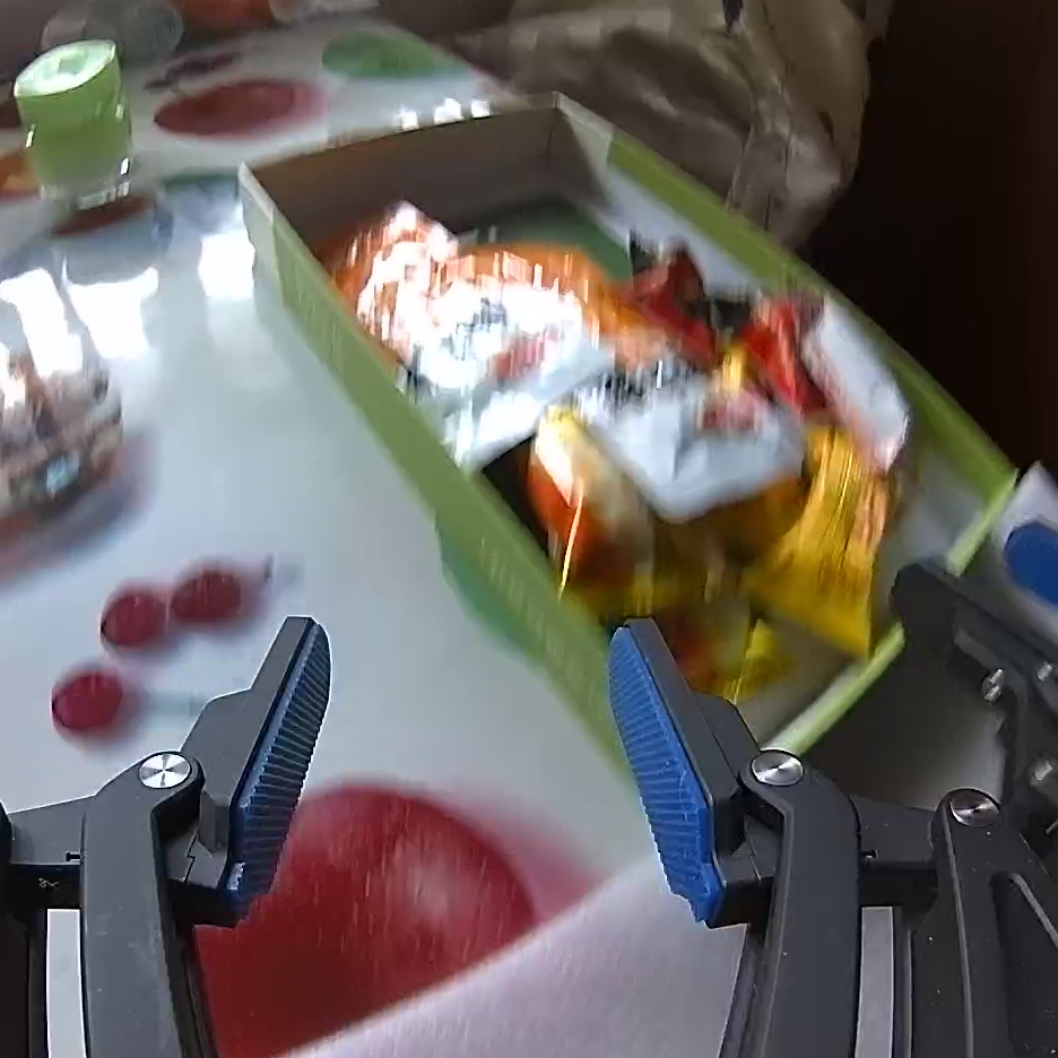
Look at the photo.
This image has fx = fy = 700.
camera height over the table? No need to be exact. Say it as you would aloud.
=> Sixteen centimetres
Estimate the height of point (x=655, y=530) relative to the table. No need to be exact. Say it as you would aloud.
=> Three centimetres
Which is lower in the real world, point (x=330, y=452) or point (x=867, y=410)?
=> Point (x=330, y=452)
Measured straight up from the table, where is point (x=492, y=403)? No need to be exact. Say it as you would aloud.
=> Three centimetres
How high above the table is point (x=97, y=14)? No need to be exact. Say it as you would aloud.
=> Four centimetres
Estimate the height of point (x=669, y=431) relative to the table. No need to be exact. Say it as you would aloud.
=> Four centimetres
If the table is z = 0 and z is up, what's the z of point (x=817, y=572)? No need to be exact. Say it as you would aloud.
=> Three centimetres
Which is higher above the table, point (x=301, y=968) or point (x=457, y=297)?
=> Point (x=457, y=297)
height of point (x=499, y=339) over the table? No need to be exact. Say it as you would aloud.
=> Three centimetres
